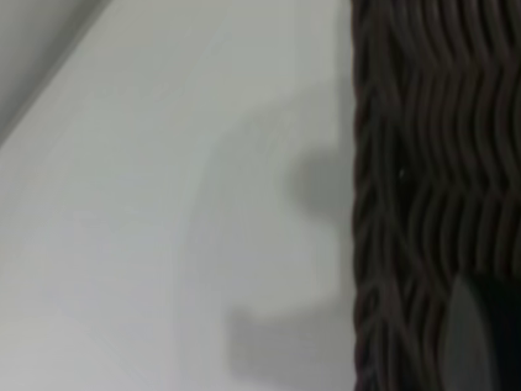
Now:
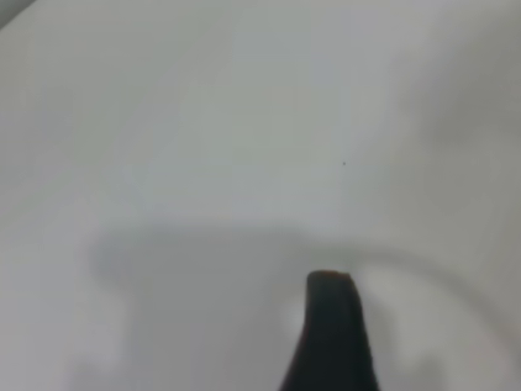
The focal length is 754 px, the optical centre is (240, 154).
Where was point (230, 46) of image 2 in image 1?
[251, 105]
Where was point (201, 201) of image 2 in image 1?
[245, 287]
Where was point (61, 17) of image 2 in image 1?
[70, 104]
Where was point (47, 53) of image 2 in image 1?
[62, 146]
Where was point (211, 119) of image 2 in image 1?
[242, 192]
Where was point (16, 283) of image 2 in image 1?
out of view
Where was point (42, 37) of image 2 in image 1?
[55, 129]
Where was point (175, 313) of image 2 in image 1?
out of view
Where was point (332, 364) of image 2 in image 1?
on the gripper
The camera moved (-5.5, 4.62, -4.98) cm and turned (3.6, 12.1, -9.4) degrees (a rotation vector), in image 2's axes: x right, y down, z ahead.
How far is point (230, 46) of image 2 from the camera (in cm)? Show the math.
Same point in image 1: (251, 105)
Lens distortion: small
Without the rotation = (251, 105) rotated by (-3.6, -12.1, 9.4) degrees = (95, 141)
Disparity in x = 95 - 230 = -135 px
Pixels from centre = 95 - 240 = -145 px
Depth = (focal length * move right - pixels from centre * move ahead) / disparity = (754 * (-5.5) - (-145) * (-4.98)) / (-135) = (-4147 - 722.1) / (-135) = -4869.1 / (-135) = 36.1 cm
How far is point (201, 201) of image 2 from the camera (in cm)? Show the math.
Same point in image 1: (245, 287)
Lens distortion: small
Without the rotation = (245, 287) rotated by (-3.6, -12.1, 9.4) degrees = (56, 326)
Disparity in x = 56 - 201 = -145 px
Pixels from centre = 56 - 240 = -184 px
Depth = (focal length * move right - pixels from centre * move ahead) / disparity = (754 * (-5.5) - (-184) * (-4.98)) / (-145) = (-4147 - 916.32) / (-145) = -5063.32 / (-145) = 34.9 cm
